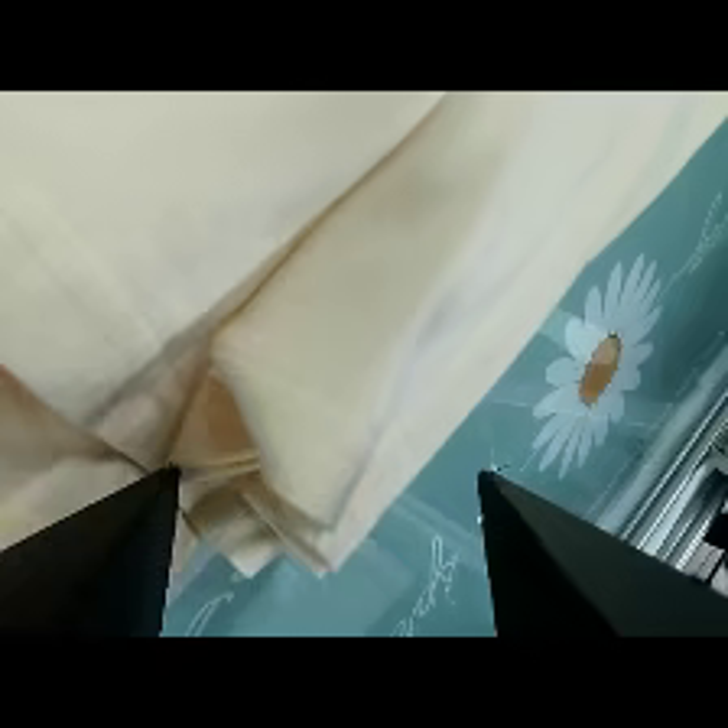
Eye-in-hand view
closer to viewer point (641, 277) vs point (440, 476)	Point (440, 476).
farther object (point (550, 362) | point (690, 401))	Point (690, 401).
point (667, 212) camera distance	39.0 cm.
